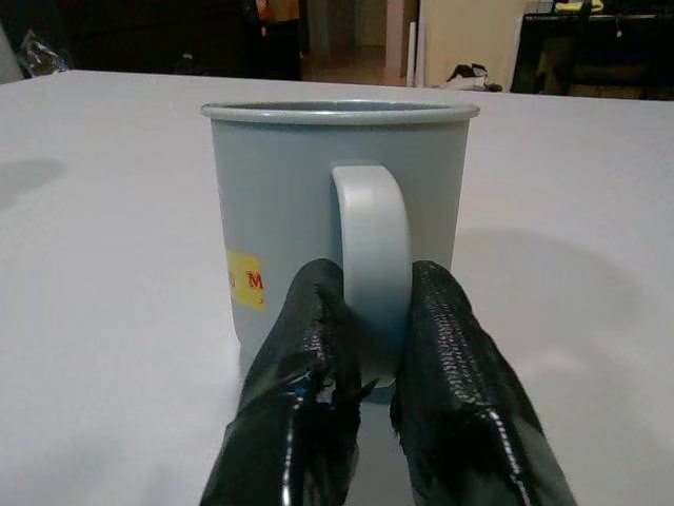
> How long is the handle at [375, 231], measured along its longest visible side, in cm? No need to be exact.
About 5 cm.
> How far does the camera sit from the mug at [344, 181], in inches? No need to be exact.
About 3 in.
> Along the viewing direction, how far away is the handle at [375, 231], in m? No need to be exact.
About 0.08 m.
